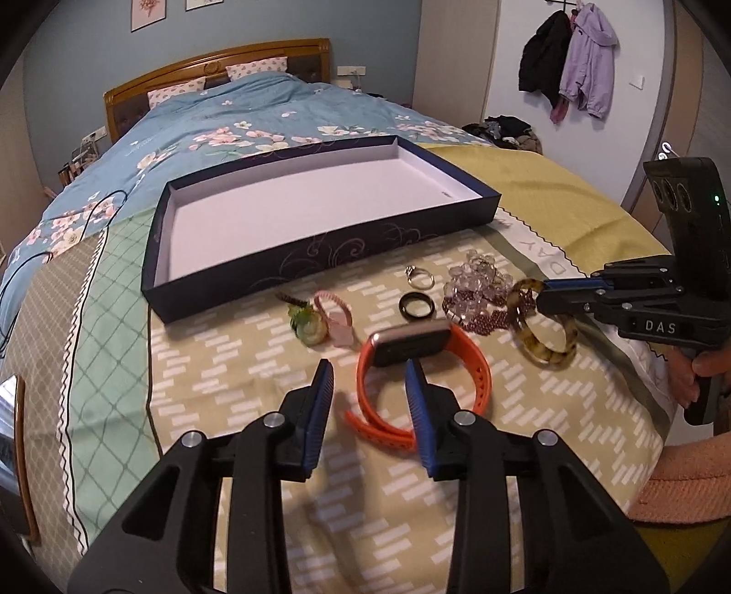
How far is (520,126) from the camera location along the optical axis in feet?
4.338

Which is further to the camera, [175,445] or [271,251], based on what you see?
[271,251]

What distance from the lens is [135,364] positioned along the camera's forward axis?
0.127 m

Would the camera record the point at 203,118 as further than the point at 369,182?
Yes

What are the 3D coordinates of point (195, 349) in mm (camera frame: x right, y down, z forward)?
(-102, 33, 142)

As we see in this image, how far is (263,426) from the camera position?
2.80 inches

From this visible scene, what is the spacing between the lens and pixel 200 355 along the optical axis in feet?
0.458

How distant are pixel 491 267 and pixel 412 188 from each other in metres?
0.134

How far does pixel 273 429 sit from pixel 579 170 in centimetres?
181.4

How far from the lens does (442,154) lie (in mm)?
371

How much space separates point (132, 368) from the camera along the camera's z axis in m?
0.125

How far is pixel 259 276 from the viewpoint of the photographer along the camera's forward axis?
0.550 ft

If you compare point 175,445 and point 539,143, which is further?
point 539,143

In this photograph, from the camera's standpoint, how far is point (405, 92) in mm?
2164

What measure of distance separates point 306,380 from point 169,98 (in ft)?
6.976

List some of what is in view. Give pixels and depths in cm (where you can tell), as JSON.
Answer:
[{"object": "black ring", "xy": [416, 305]}, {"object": "silver ring", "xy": [418, 278]}, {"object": "patterned olive cloth", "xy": [320, 480], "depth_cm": 10.3}, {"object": "phone", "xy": [12, 434]}, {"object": "blue floral duvet", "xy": [229, 128], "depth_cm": 67.3}, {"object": "tortoiseshell bangle", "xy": [544, 324]}]

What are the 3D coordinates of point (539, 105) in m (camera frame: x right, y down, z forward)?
(1.058, -1.169, 1.207)

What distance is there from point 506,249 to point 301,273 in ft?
0.570
